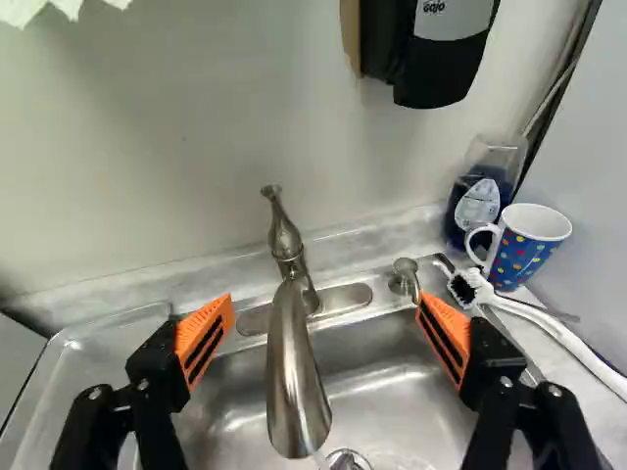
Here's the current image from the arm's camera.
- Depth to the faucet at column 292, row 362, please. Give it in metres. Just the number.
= 0.186
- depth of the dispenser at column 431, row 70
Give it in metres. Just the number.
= 0.232
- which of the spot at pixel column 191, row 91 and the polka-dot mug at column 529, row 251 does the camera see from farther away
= polka-dot mug at column 529, row 251
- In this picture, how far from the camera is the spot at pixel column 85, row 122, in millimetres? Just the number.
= 275
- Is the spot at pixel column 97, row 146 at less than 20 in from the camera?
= yes
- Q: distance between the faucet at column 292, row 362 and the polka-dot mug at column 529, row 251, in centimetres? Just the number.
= 37.4
